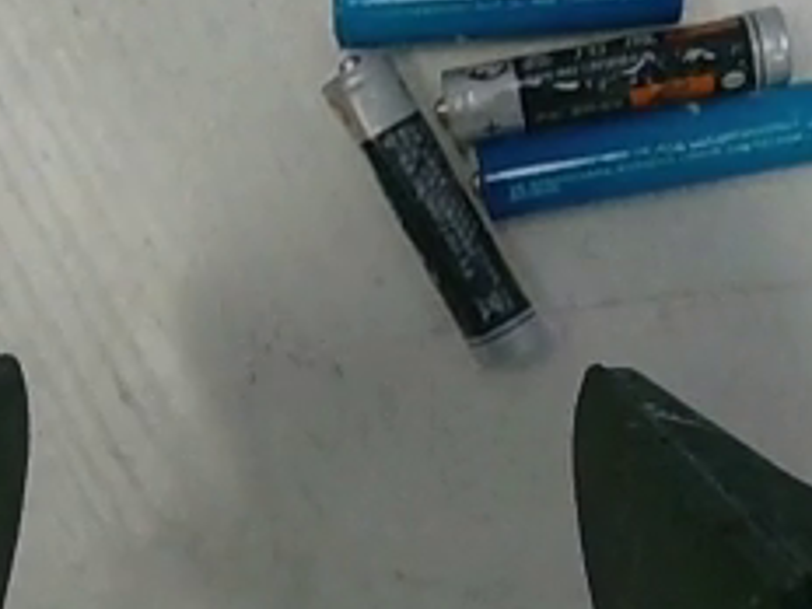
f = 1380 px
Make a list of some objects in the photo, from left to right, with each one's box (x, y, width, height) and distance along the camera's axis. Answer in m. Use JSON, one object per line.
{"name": "black battery", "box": [322, 52, 224, 312], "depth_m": 0.174}
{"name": "black battery", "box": [438, 7, 356, 137], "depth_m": 0.167}

